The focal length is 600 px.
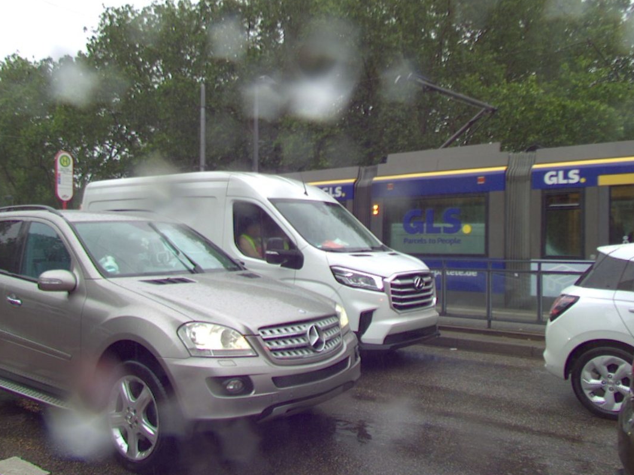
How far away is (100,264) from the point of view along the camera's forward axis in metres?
4.22

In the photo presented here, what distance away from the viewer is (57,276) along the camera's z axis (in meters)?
4.15

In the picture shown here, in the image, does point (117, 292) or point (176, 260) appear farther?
point (176, 260)

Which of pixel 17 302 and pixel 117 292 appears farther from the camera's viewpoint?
pixel 17 302

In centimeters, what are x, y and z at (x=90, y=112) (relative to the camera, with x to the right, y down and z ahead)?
(-1706, -915, 4345)

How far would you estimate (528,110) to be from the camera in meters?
30.7

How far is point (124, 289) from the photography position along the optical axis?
3.97 m

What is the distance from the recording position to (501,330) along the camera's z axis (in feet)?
28.7

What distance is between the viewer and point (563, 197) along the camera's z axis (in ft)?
36.4

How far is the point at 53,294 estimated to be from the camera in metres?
4.29

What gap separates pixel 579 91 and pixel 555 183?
76.2 feet

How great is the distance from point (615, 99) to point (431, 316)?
30.2 meters

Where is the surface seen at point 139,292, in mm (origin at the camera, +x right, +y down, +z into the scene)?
(-1179, 358, 3887)

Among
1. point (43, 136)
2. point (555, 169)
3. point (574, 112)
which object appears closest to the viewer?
point (555, 169)

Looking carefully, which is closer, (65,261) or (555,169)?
(65,261)

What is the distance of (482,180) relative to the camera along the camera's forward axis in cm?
1203

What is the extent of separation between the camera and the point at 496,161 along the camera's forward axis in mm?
12199

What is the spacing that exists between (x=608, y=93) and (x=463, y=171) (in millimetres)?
23620

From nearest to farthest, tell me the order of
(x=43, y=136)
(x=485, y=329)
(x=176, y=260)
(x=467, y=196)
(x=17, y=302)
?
(x=17, y=302), (x=176, y=260), (x=485, y=329), (x=467, y=196), (x=43, y=136)

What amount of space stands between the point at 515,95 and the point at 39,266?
29.8m

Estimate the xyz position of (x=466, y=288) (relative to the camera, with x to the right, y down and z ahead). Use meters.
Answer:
(2.94, 0.98, 12.16)

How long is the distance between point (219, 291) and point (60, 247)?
1.88 meters

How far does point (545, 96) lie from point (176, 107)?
23551 mm
